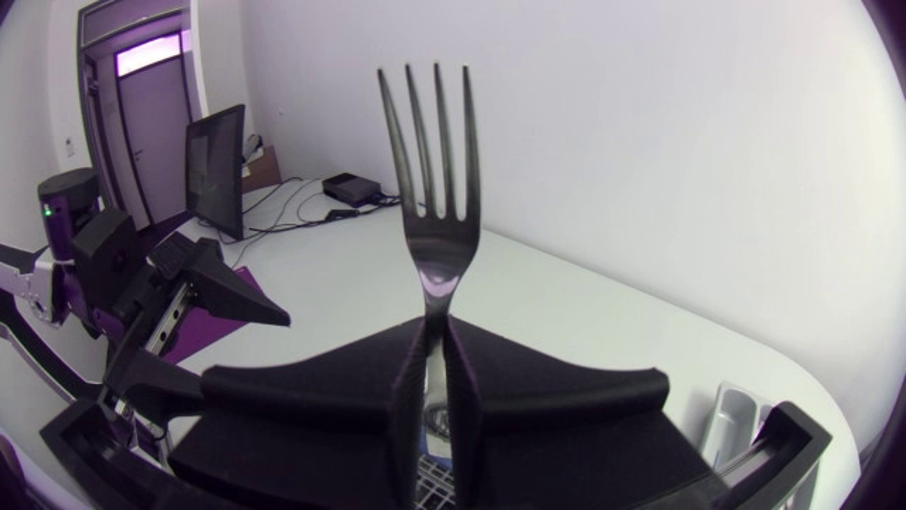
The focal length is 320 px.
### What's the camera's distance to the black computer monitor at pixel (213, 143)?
81.7 cm.

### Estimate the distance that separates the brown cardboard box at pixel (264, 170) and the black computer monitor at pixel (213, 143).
128.1 cm.

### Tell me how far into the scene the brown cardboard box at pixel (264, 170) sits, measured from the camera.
198.3 cm.

